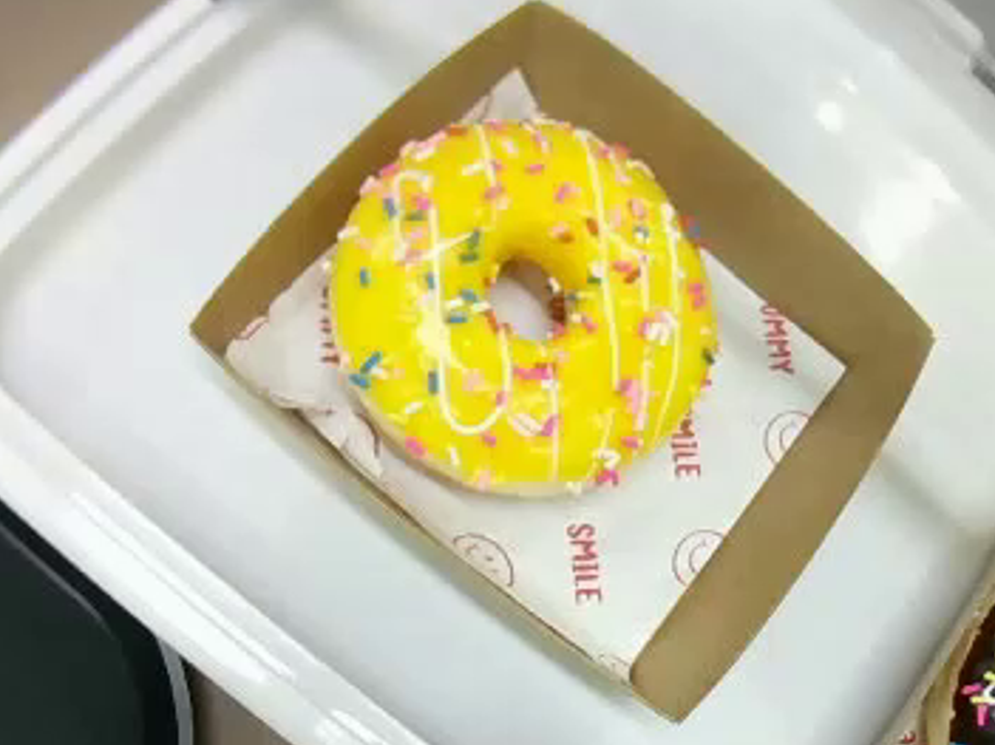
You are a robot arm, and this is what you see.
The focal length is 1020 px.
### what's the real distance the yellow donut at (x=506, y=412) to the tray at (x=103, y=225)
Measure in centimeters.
Looks like 11.5 cm.

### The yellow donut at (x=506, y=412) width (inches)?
Approximately 3.4 in.

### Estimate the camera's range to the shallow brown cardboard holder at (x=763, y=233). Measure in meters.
Estimated at 0.266 m.

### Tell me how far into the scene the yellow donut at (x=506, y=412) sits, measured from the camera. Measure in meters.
Roughly 0.223 m from the viewpoint.

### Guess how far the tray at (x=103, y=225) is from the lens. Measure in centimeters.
That's 23.5 cm.

